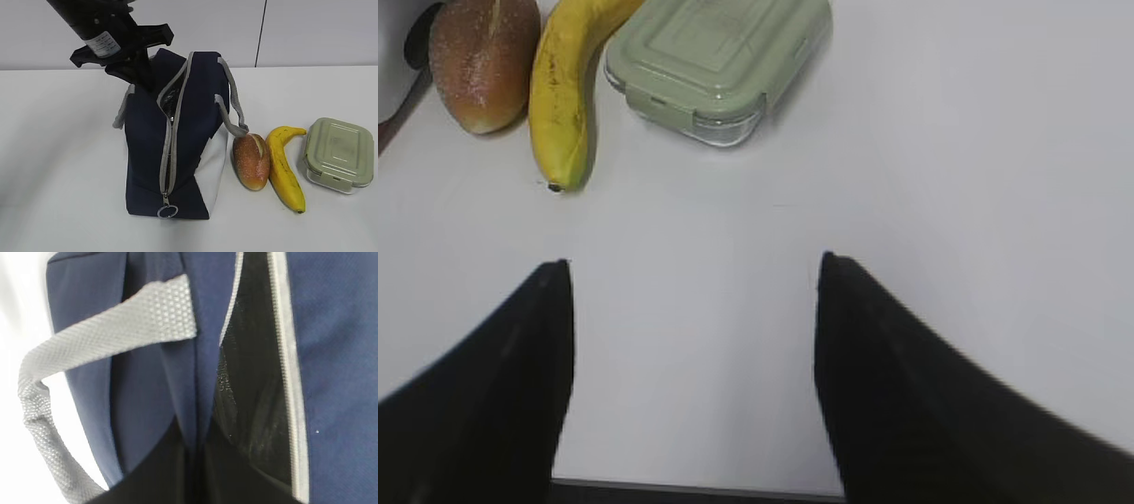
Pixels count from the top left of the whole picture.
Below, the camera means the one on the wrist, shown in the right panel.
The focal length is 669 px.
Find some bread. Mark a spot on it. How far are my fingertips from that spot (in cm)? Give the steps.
Where the fingertips would meet: pixel (693, 307), depth ≈ 12.1 cm
Bread: pixel (485, 55), depth ≈ 41.0 cm
Ahead = object depth − fingertip depth = 41.0 − 12.1 = 28.9 cm
Right of the fingertips ≈ -13.0 cm
Down from the fingertips ≈ -9.3 cm
Straight-line distance = √(ahead² + right² + down²) = √(28.9² + (-13.0)² + (-9.3)²) = 33.0 cm
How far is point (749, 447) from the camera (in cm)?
31.8
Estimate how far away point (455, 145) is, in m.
0.443
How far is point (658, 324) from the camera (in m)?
0.357
